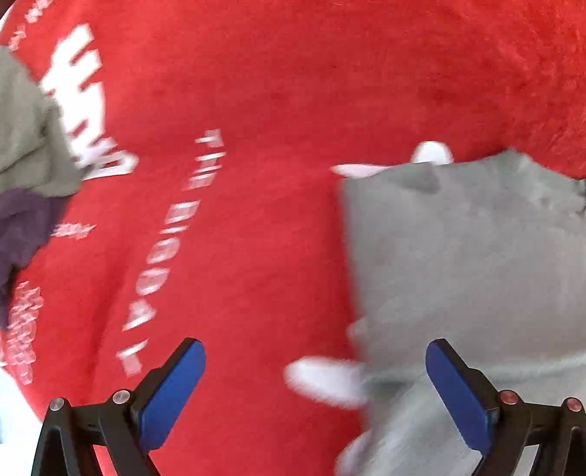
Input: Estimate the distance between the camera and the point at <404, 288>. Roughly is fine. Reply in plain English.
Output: The camera sees the point at <404, 288> at a depth of 16cm.
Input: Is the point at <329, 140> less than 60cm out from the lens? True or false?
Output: True.
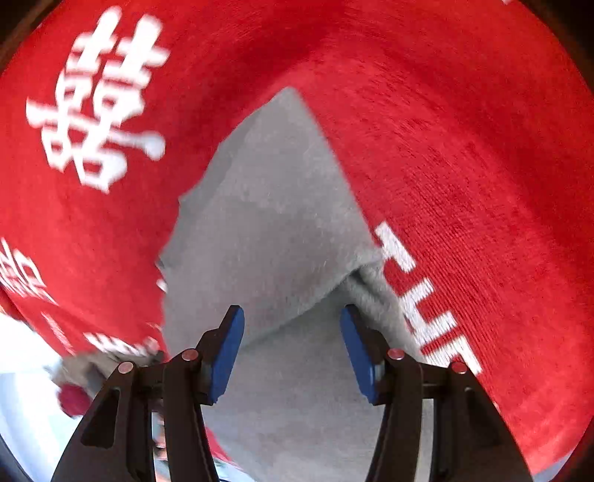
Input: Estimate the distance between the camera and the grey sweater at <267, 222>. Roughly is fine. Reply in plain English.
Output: The camera sees the grey sweater at <267, 222> at a depth of 16cm.
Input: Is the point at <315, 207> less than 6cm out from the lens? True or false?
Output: False.
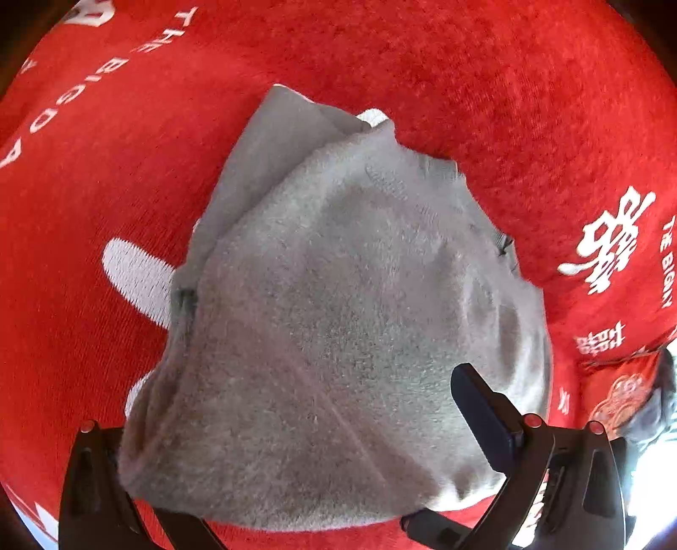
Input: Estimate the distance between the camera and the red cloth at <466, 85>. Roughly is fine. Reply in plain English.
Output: The camera sees the red cloth at <466, 85> at a depth of 16cm.
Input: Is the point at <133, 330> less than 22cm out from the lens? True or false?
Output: True.
